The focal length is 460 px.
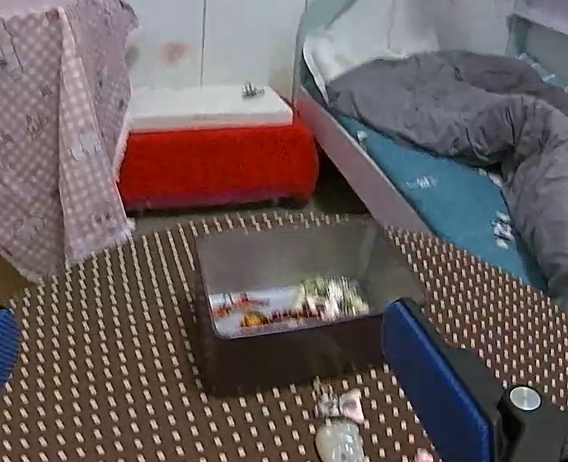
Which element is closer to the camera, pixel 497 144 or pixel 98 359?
pixel 98 359

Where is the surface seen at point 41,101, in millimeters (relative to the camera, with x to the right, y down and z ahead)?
(-512, -271, 848)

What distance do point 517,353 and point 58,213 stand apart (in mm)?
981

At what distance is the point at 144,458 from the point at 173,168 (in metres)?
1.314

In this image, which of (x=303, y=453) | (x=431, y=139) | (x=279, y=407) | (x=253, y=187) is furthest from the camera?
(x=253, y=187)

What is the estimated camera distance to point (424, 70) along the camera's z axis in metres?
1.522

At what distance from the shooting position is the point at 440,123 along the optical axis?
1.283 metres

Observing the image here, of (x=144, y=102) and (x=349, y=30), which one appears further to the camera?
(x=349, y=30)

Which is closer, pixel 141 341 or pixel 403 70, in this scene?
pixel 141 341

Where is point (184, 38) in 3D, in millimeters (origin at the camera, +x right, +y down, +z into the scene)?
(-357, -715, 1572)

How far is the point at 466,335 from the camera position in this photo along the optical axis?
0.364 meters

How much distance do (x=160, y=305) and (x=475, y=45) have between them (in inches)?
83.00

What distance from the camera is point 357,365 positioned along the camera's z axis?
0.313m

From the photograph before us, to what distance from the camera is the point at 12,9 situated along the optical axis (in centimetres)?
78.3

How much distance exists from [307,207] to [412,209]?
707 millimetres

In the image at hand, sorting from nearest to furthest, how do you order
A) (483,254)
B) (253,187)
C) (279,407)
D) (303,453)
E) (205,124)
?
(303,453) < (279,407) < (483,254) < (205,124) < (253,187)

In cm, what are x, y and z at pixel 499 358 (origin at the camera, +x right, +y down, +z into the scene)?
(18.2, 10.8, 34.3)

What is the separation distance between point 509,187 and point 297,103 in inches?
37.36

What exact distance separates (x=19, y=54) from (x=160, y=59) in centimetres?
85.8

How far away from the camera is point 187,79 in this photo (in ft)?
5.474

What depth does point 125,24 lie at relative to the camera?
51.59 inches

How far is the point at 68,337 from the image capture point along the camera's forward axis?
1.012 feet

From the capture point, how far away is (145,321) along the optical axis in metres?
0.336
